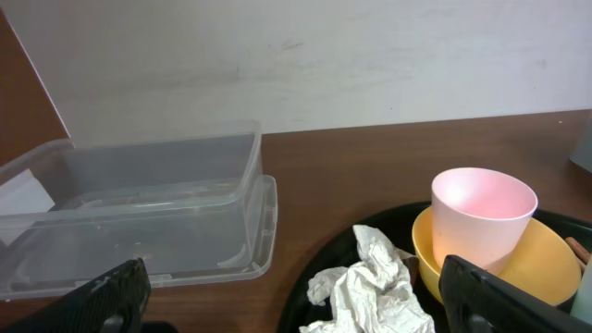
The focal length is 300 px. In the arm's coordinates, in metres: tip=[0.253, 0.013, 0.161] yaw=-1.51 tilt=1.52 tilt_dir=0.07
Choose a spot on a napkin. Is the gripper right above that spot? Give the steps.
Napkin: at (375, 304)
Spot straight below the gripper: below the image
Error right in the image: about 0.046 m
Error up in the image: about 0.077 m
Image right, in the arm's axes = (cos(yaw), sin(yaw)) = (cos(-1.51), sin(-1.51)) = (0.061, -0.998)
Image up, in the arm's axes = (-sin(yaw), cos(yaw)) = (0.998, 0.061)
Move = error right * image right + error up * image up = 0.046 * (0.061, -0.998) + 0.077 * (0.998, 0.061) = (0.080, -0.041) m
New position = tip + move = (0.253, 0.013) + (0.080, -0.041) = (0.333, -0.028) m
Length of the move = sqrt(0.080^2 + (-0.041)^2) = 0.090 m
Lined up (within 0.02 m)? 0.090 >= 0.02, so no
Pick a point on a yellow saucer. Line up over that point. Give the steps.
Yellow saucer: at (541, 269)
Spot straight below the gripper: below the image
Error right in the image: about 0.185 m
Error up in the image: about 0.102 m
Image right, in the arm's axes = (cos(yaw), sin(yaw)) = (cos(-1.51), sin(-1.51)) = (0.061, -0.998)
Image up, in the arm's axes = (-sin(yaw), cos(yaw)) = (0.998, 0.061)
Move = error right * image right + error up * image up = 0.185 * (0.061, -0.998) + 0.102 * (0.998, 0.061) = (0.113, -0.178) m
New position = tip + move = (0.253, 0.013) + (0.113, -0.178) = (0.366, -0.165) m
Length of the move = sqrt(0.113^2 + (-0.178)^2) = 0.211 m
Already lined up (within 0.02 m)? 0.211 >= 0.02, so no
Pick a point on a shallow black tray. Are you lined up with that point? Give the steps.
Shallow black tray: at (393, 220)
Spot straight below the gripper: below the image
Error right in the image: about 0.096 m
Error up in the image: about 0.204 m
Image right, in the arm's axes = (cos(yaw), sin(yaw)) = (cos(-1.51), sin(-1.51)) = (0.061, -0.998)
Image up, in the arm's axes = (-sin(yaw), cos(yaw)) = (0.998, 0.061)
Move = error right * image right + error up * image up = 0.096 * (0.061, -0.998) + 0.204 * (0.998, 0.061) = (0.209, -0.083) m
New position = tip + move = (0.253, 0.013) + (0.209, -0.083) = (0.462, -0.070) m
Length of the move = sqrt(0.209^2 + (-0.083)^2) = 0.225 m
Lined up (within 0.02 m)? 0.225 >= 0.02, so no
